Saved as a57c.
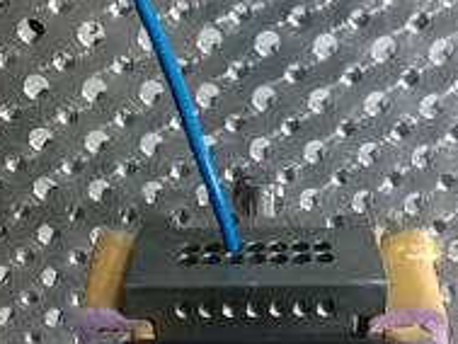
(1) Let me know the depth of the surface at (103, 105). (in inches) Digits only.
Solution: 10
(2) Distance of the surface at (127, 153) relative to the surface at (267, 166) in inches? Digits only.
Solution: 2
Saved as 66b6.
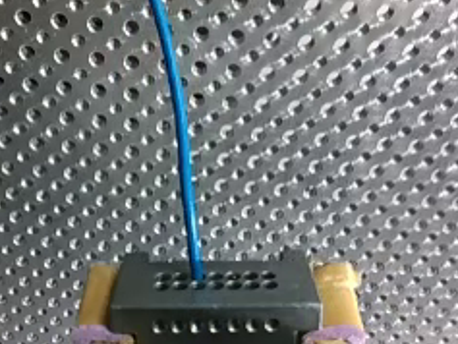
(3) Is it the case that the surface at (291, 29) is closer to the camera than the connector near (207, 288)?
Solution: no
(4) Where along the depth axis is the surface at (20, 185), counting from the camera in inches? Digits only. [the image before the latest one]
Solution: 11
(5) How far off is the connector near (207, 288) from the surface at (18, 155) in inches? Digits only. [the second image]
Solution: 12
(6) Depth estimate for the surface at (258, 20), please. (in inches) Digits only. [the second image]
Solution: 13
